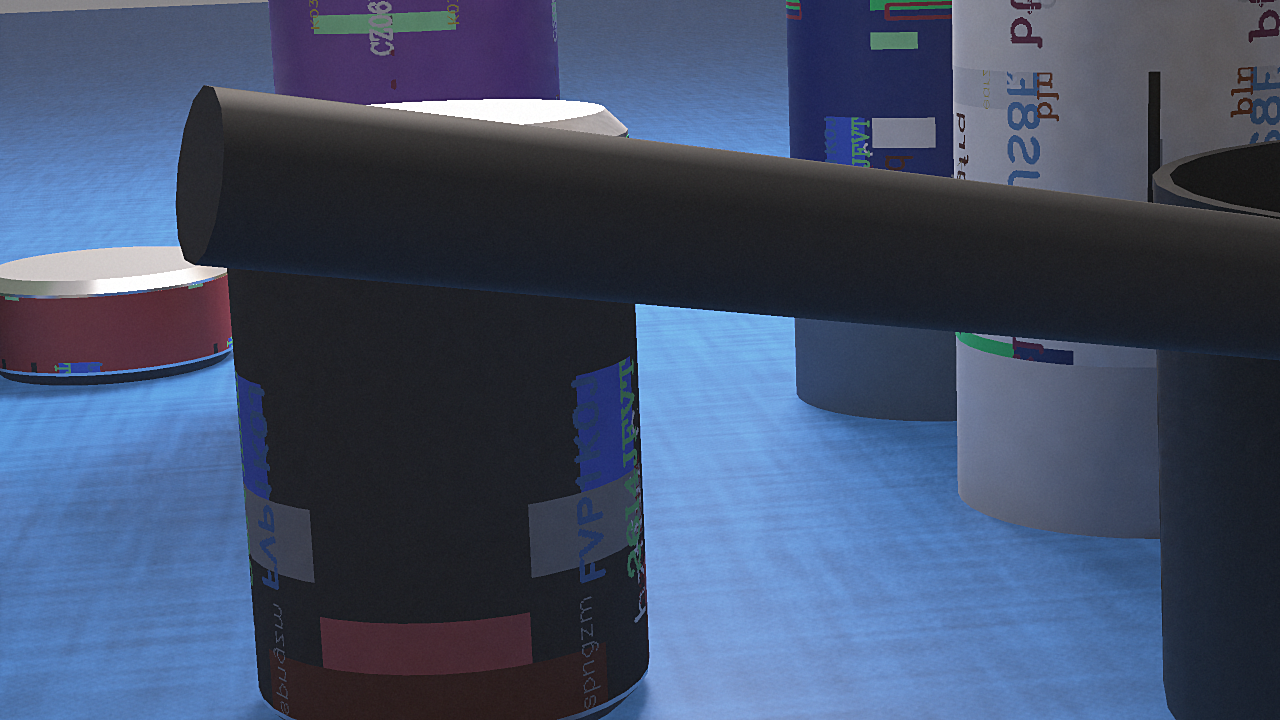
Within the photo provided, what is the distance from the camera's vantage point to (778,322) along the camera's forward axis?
0.793 metres

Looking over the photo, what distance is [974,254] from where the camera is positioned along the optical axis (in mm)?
303

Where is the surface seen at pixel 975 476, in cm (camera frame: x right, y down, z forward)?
(8.1, 2.8, 53.4)

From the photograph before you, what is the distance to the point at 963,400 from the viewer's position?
538 mm

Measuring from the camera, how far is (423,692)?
15.10 inches

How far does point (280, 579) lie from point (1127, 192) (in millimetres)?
213

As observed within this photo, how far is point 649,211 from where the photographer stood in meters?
0.282

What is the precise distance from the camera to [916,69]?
0.611m

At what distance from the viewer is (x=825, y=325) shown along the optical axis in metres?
0.644

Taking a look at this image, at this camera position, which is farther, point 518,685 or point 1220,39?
point 1220,39

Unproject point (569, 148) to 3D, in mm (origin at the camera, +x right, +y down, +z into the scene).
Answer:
(-9, -27, 280)

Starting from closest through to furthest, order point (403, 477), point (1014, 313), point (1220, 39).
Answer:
1. point (1014, 313)
2. point (403, 477)
3. point (1220, 39)

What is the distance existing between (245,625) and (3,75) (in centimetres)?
217.5

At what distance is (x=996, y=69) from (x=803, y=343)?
168 millimetres

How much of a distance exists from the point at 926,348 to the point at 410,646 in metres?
0.277

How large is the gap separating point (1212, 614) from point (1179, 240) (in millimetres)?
79

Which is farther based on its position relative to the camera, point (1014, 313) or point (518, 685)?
point (518, 685)

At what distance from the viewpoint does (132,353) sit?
0.726 metres

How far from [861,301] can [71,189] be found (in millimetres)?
1083

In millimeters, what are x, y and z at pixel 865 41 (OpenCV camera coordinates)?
(63, -89, 616)

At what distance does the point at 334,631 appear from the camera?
386 millimetres

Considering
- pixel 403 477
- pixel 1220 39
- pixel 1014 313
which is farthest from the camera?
pixel 1220 39
